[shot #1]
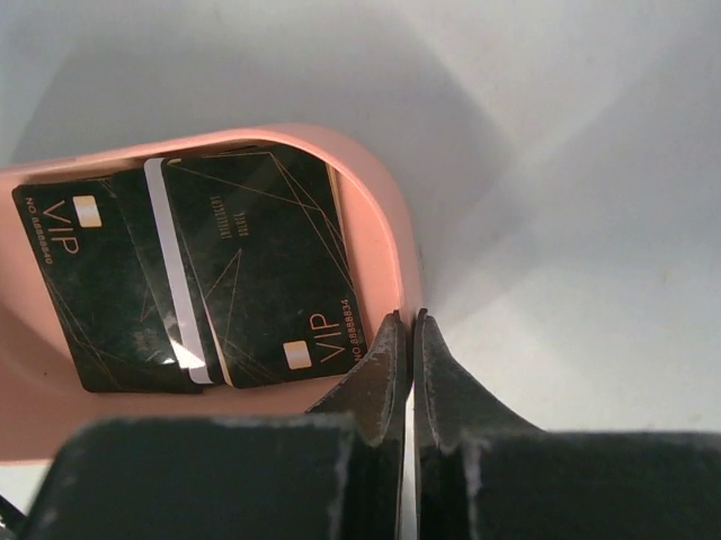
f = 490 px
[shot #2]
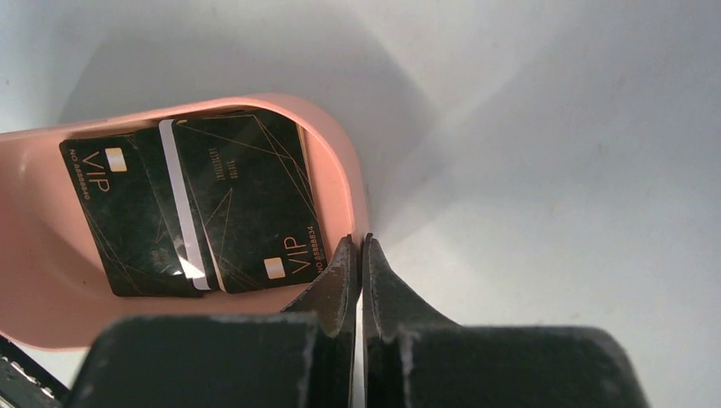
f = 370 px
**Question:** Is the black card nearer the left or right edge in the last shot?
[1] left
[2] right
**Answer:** 1

